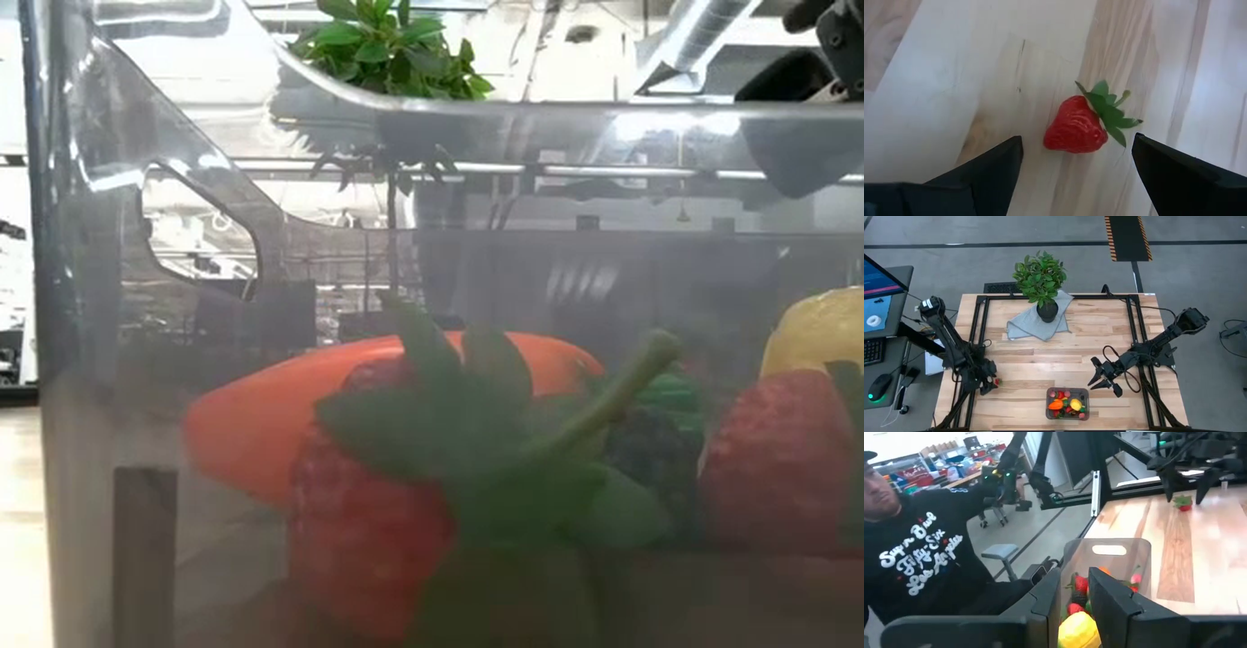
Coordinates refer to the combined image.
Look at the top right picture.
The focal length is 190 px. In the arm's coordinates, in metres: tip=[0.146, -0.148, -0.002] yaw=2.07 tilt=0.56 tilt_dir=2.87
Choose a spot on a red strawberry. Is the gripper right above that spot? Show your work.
Red strawberry: pixel (1076, 125)
Where the gripper would land: (1073, 142)
Offset right in the image ~ 0.001 m
Offset up in the image ~ 0.011 m
Image right, in the arm's axes = (cos(yaw), sin(yaw)) = (cos(2.07), sin(2.07)) = (-0.479, 0.878)
Image up, in the arm's axes = (-sin(yaw), cos(yaw)) = (-0.878, -0.479)
Move = offset right * image right + offset up * image up = 0.001 * (-0.479, 0.878) + 0.011 * (-0.878, -0.479) = (-0.010, -0.004) m
Goal = tip + move = (0.146, -0.148) + (-0.010, -0.004) = (0.136, -0.152) m
Distance to move = sqrt((-0.010)**2 + (-0.004)**2) = 0.011 m
Lined up (within 0.02 m)? 0.011 < 0.02, so yes
